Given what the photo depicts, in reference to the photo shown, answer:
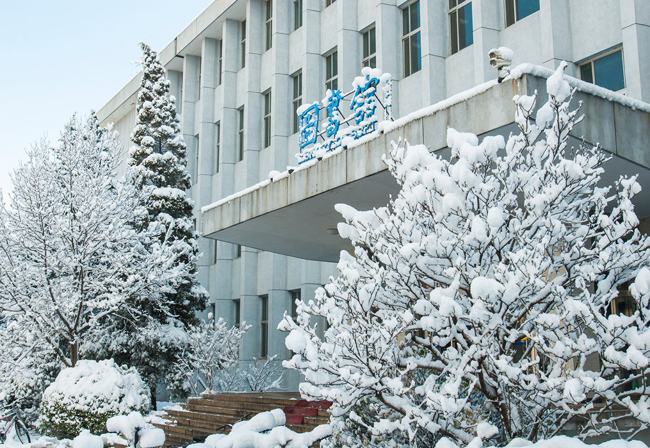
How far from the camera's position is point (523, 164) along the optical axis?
6272 mm

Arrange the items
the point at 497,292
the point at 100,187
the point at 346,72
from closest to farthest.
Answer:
the point at 497,292 < the point at 100,187 < the point at 346,72

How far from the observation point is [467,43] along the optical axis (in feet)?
54.2

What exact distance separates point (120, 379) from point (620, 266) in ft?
31.8

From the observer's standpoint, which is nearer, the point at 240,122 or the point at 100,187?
the point at 100,187

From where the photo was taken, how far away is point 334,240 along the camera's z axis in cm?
1483

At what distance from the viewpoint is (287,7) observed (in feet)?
78.1

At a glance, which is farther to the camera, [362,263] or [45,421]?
[45,421]

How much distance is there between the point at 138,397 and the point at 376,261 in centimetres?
747

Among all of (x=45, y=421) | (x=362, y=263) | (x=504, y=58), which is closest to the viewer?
(x=362, y=263)

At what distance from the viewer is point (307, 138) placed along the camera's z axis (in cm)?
1373

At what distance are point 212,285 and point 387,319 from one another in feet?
67.3

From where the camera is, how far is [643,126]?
360 inches

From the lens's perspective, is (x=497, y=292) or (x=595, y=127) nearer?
(x=497, y=292)

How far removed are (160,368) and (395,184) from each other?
1114 centimetres

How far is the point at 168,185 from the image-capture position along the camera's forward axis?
21.2 meters

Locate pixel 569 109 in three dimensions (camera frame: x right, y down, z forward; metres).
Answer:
(3.02, -1.42, 8.36)

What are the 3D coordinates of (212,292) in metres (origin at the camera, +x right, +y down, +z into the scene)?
(-4.23, 2.59, 25.58)

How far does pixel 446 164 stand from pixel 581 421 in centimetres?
388

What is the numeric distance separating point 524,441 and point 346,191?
6.50 m

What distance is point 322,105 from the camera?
2036cm

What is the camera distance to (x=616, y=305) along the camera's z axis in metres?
11.8

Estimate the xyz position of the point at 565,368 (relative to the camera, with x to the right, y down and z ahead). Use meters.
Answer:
(1.92, 1.16, 5.43)
